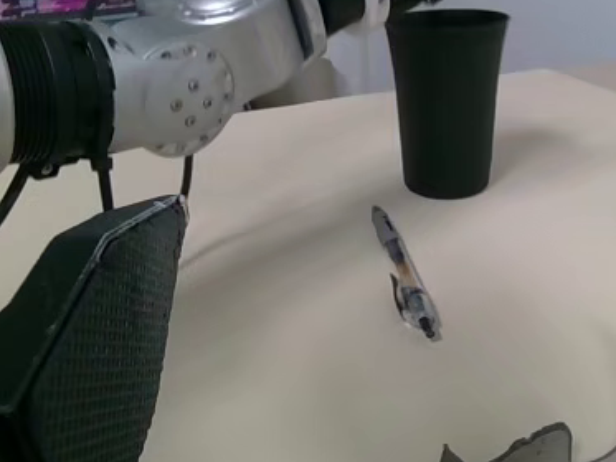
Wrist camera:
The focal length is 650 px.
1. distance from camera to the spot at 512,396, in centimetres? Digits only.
25.9
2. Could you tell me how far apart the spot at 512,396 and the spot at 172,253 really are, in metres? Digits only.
0.201
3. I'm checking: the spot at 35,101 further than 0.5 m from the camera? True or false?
false
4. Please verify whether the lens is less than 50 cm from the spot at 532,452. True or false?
true
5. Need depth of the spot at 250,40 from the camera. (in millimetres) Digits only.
297
